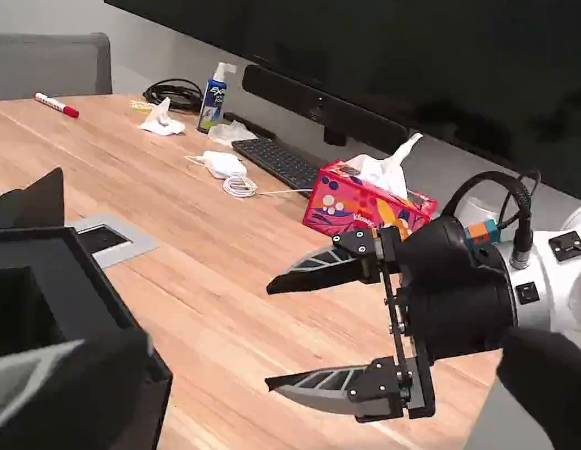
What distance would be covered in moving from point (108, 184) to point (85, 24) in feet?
3.678

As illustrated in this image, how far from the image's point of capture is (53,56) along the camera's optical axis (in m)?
1.334

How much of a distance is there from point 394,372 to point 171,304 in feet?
1.436

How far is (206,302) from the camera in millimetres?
734

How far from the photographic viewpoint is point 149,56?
67.33 inches

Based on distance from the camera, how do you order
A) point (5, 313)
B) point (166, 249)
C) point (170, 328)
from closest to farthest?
point (5, 313) < point (170, 328) < point (166, 249)

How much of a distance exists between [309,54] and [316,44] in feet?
0.096

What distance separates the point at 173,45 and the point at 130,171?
30.06 inches

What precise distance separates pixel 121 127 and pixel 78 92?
11.51 inches

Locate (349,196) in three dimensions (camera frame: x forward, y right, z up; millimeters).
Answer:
(1006, 112, 52)

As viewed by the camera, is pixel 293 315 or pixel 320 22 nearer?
pixel 293 315

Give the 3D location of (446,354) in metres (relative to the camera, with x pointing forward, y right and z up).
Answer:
(0.345, 0.102, -0.086)

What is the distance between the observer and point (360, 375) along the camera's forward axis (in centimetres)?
32.9

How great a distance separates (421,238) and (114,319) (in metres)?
0.249

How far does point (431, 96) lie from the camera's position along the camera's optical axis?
1.182m

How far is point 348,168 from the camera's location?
106.7cm

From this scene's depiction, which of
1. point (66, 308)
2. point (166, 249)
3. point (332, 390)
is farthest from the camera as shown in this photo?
point (166, 249)

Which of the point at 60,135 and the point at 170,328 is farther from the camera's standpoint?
the point at 60,135

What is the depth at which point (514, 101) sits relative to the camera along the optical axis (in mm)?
1094

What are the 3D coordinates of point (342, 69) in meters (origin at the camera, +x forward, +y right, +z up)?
(1.274, 0.125, 0.377)

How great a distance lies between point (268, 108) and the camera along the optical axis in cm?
156.2

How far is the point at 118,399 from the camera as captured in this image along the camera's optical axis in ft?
0.332

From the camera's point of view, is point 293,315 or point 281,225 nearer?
point 293,315
